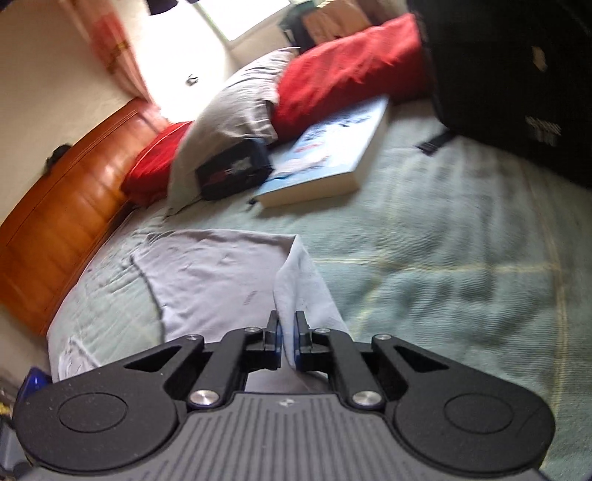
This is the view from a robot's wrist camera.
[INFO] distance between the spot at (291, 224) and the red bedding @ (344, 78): 37 cm
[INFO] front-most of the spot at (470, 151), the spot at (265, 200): the spot at (470, 151)
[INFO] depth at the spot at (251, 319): 26 cm
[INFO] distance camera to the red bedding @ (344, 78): 48 cm
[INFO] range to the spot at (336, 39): 117 cm
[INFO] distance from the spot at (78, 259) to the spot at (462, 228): 156 cm
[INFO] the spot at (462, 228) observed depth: 20 cm
